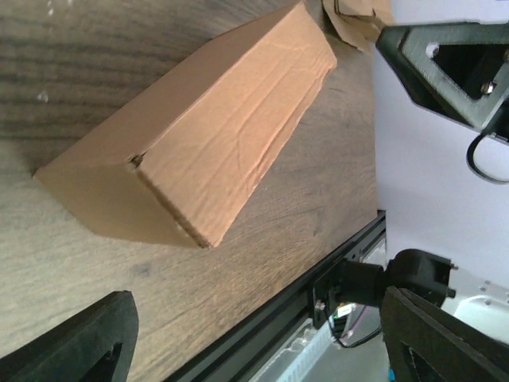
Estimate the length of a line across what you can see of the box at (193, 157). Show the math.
Physical size ≈ 20.4 cm
Edges: (95, 232), (332, 52)
Size in pixels = √((332 − 95)² + (232 − 52)²) = 298 px
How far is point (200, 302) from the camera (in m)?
0.259
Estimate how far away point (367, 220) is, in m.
0.638
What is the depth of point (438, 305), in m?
0.373
